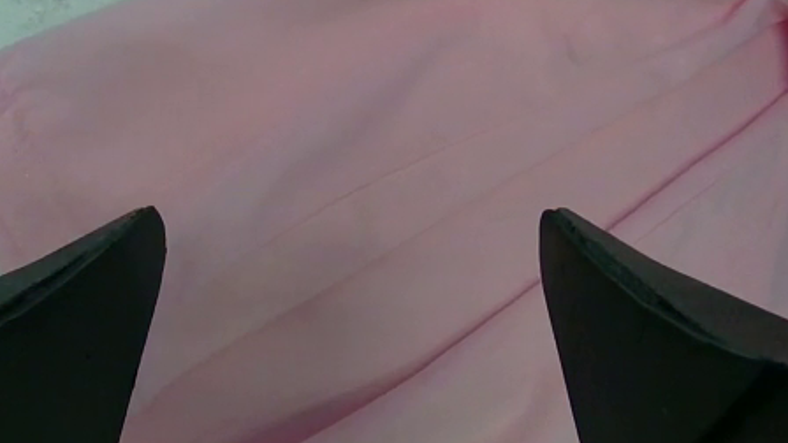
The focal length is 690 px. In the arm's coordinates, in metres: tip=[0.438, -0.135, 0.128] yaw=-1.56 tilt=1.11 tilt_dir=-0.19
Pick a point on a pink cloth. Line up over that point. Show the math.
Pink cloth: pixel (674, 43)
Spot straight below the gripper: (253, 241)
Error right in the picture ≈ 0.194 m
Error up in the picture ≈ 0.097 m
Picture right, in the arm's axes = (cos(yaw), sin(yaw)) = (cos(-1.56), sin(-1.56)) = (0.011, -1.000)
Picture up, in the arm's axes = (-sin(yaw), cos(yaw)) = (1.000, 0.011)
Move = error right × picture right + error up × picture up = 0.194 × (0.011, -1.000) + 0.097 × (1.000, 0.011) = (0.099, -0.193) m
New position = tip + move = (0.438, -0.135) + (0.099, -0.193) = (0.537, -0.328) m
Length of the move = √(0.099² + (-0.193)²) = 0.217 m
Lined up to begin with (within 0.02 m)? 0.217 ≥ 0.02, so no
